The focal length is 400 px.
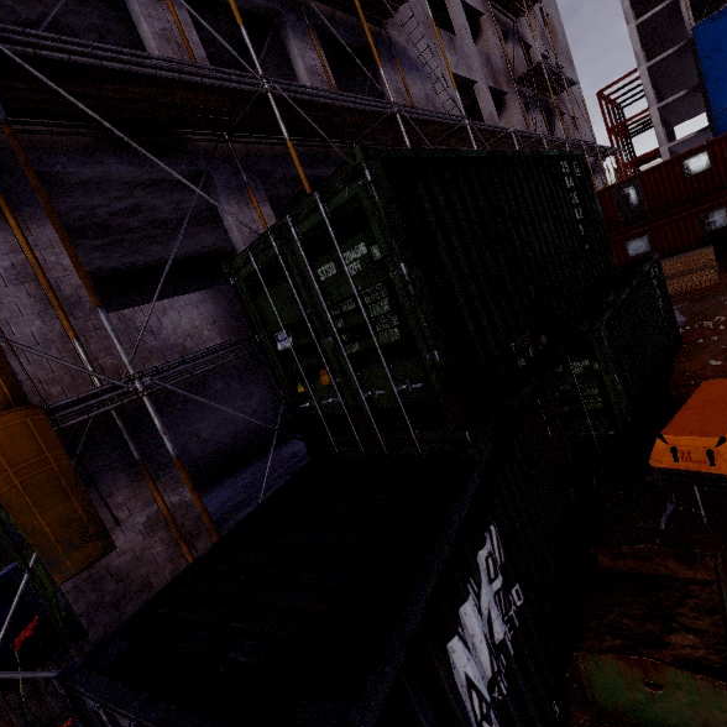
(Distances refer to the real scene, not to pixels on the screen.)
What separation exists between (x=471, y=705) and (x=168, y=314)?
662cm

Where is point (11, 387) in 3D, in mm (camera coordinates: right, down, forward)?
(-2466, 175, 2782)

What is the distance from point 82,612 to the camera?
5185 mm

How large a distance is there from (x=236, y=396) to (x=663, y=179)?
2328cm

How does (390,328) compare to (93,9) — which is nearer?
(390,328)

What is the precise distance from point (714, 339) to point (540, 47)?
92.5ft

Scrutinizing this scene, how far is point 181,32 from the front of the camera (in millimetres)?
7768

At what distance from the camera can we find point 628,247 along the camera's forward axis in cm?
2000

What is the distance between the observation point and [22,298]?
5.45m

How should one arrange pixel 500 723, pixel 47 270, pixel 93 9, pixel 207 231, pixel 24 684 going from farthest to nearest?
1. pixel 207 231
2. pixel 93 9
3. pixel 47 270
4. pixel 24 684
5. pixel 500 723

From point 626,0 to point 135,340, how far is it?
5620 centimetres

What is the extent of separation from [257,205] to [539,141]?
17.4 metres

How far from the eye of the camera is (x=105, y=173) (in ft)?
21.7

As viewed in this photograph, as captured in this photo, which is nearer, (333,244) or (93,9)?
(333,244)

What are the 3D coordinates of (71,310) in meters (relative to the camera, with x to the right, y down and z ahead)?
(-4.26, -0.75, 5.81)

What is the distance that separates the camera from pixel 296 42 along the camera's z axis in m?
10.4

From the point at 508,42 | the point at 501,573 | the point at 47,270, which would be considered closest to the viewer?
the point at 501,573

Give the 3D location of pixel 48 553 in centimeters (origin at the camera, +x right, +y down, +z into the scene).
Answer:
(-205, 124, 255)

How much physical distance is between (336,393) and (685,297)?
15.9m

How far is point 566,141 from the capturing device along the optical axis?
2114 centimetres

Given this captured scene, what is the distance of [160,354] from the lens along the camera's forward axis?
6.54 meters

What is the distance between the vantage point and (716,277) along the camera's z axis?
1416 centimetres

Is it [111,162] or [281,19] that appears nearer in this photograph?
[111,162]
